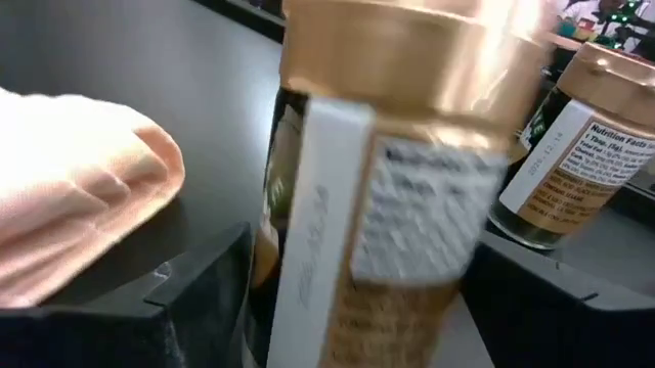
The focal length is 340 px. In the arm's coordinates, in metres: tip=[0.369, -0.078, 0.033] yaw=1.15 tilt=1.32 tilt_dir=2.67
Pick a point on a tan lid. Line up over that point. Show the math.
Tan lid: at (608, 77)
Going straight down, the gripper lands at: (327, 317)
Offset right in the image ~ 0.114 m
Offset up in the image ~ 0.079 m
Image right, in the arm's axes = (cos(yaw), sin(yaw)) = (cos(1.15), sin(1.15)) = (0.408, 0.913)
Image up, in the arm's axes = (-sin(yaw), cos(yaw)) = (-0.913, 0.408)
Move = offset right * image right + offset up * image up = 0.114 * (0.408, 0.913) + 0.079 * (-0.913, 0.408) = (-0.026, 0.136) m
Goal = tip + move = (0.369, -0.078) + (-0.026, 0.136) = (0.343, 0.058) m
Distance to move = sqrt((-0.026)**2 + 0.136**2) = 0.138 m
Lined up already (within 0.02 m)? 0.138 >= 0.02, so no
